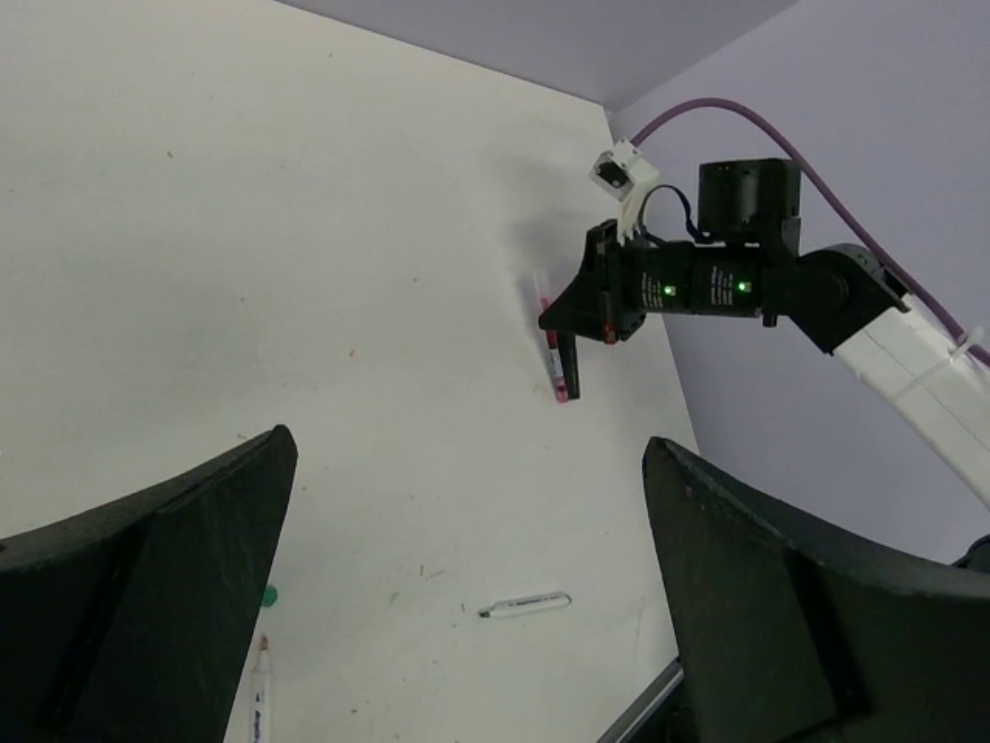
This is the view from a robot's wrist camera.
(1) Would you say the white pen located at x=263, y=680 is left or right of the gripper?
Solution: Left, as far as I can tell.
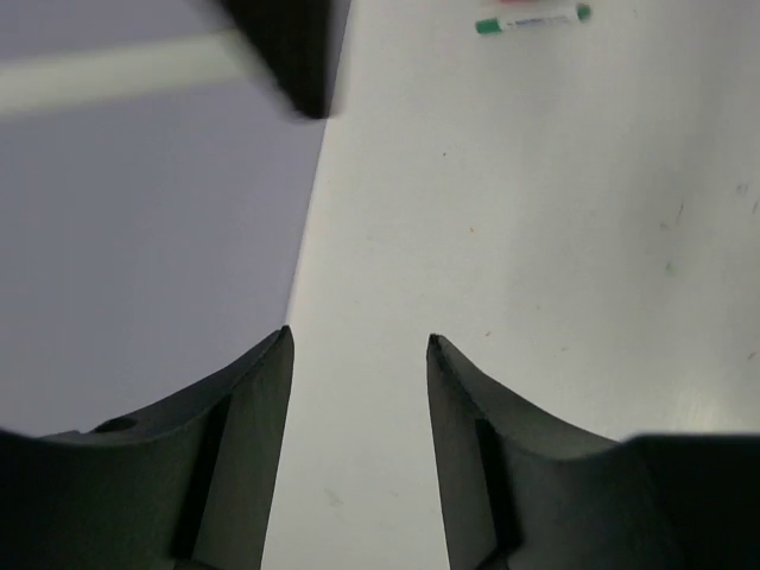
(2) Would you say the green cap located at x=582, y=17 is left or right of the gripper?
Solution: Right, as far as I can tell.
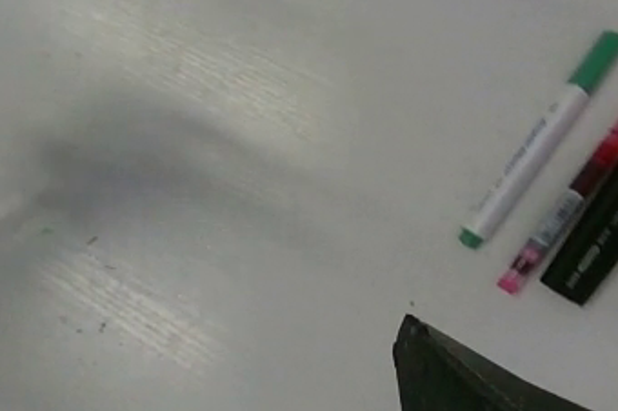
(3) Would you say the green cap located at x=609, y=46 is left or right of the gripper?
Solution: Right, as far as I can tell.
